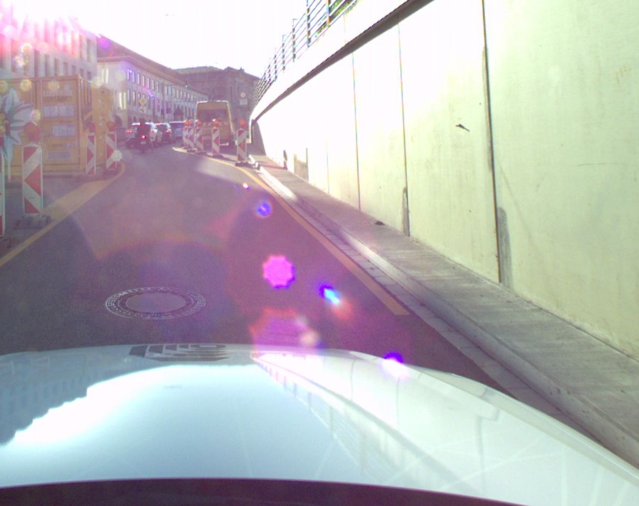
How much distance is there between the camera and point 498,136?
17.0 feet

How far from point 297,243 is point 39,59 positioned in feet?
159

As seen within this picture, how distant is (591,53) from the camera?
157 inches

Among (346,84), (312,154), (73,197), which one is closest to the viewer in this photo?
(346,84)

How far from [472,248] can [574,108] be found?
1877 mm

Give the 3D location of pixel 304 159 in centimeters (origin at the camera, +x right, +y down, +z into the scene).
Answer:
(-35, -203, 1345)

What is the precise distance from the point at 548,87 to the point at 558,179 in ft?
2.08

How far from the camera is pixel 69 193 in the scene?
11.7 m

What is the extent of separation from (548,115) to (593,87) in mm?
507

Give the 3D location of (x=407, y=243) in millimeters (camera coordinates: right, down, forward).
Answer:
(893, -136, 7022)

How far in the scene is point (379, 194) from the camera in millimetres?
8324

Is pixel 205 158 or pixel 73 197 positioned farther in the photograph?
pixel 205 158

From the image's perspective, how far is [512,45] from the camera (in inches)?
189

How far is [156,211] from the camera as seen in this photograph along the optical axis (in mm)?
9639

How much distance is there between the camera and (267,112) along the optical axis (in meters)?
21.2

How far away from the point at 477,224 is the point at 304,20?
8277 mm

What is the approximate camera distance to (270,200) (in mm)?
11366

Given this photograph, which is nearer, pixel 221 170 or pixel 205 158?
pixel 221 170

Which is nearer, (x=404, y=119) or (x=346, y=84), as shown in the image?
(x=404, y=119)

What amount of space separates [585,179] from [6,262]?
5.35 meters

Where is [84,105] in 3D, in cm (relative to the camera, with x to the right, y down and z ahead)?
(-644, -387, 1510)

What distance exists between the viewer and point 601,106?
4009 mm

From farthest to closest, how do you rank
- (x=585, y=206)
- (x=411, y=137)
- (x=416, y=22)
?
(x=411, y=137), (x=416, y=22), (x=585, y=206)
